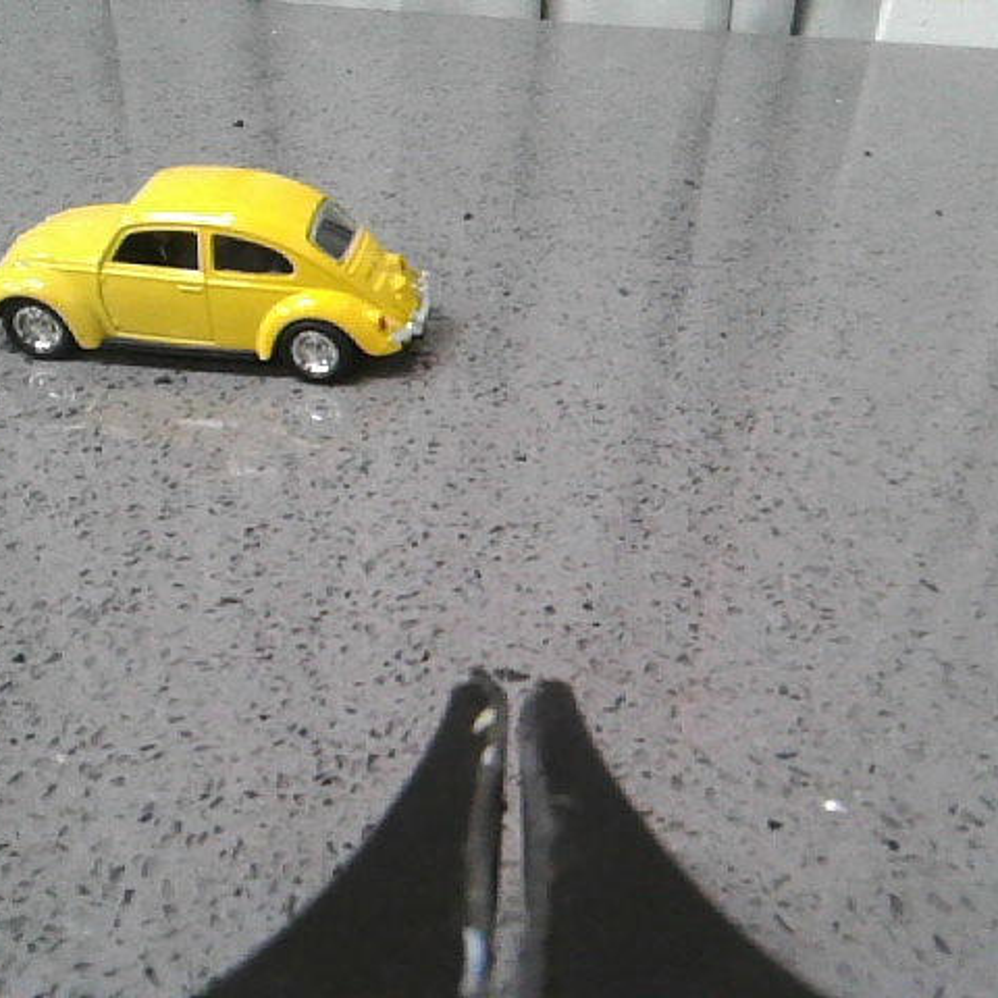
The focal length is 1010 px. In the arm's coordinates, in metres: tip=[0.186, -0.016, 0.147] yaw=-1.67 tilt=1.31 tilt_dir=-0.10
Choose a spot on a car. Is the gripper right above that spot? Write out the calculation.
Car: at (202, 273)
Going straight down, the gripper lands at: (519, 960)
Offset right in the picture ≈ -0.072 m
Offset up in the picture ≈ 0.156 m
Picture right, in the arm's axes = (cos(yaw), sin(yaw)) = (cos(-1.67), sin(-1.67)) = (-0.099, -0.995)
Picture up, in the arm's axes = (-sin(yaw), cos(yaw)) = (0.995, -0.099)
Move = offset right * picture right + offset up * picture up = -0.072 * (-0.099, -0.995) + 0.156 * (0.995, -0.099) = (0.162, 0.056) m
Target = tip + move = (0.186, -0.016) + (0.162, 0.056) = (0.348, 0.040) m
Length of the move = sqrt(0.162^2 + 0.056^2) = 0.171 m
Lined up (within 0.02 m)? 0.171 >= 0.02, so no
